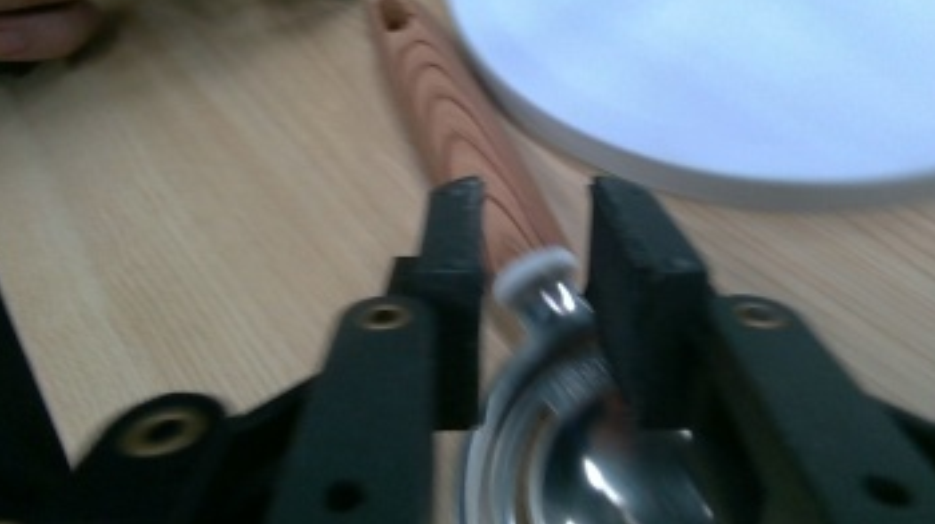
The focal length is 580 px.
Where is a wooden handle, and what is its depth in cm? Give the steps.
Pixel: (455, 126)
Opposite edges: (417, 149), (492, 108)
Size in the image = √((492 - 417)² + (149 - 108)²) = 85 px
True size ≈ 2.4 cm
Depth = focal length · true size / size in the image = 580 · 2.4 / 85 = 16.4 cm
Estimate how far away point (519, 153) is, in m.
0.16
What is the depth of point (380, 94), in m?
0.18
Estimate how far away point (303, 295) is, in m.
0.15
